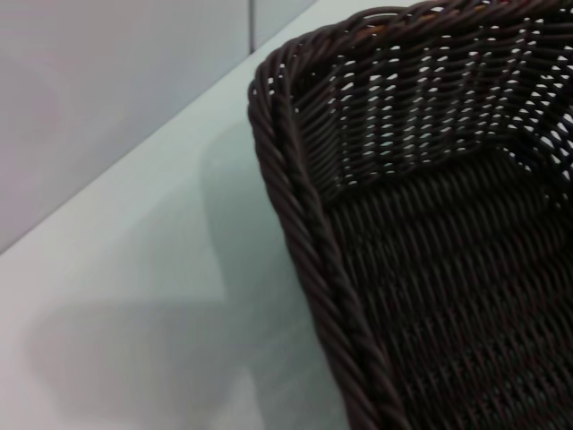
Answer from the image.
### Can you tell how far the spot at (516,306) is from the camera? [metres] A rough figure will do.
Approximately 0.33 metres.

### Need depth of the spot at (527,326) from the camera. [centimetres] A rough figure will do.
Somewhere near 32 centimetres.

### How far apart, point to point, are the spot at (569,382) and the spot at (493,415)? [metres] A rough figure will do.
About 0.05 metres.

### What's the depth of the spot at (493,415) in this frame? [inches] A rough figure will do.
Close to 12 inches.

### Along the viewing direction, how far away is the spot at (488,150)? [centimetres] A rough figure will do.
Its depth is about 37 centimetres.

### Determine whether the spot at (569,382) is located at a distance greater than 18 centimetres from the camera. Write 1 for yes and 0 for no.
1

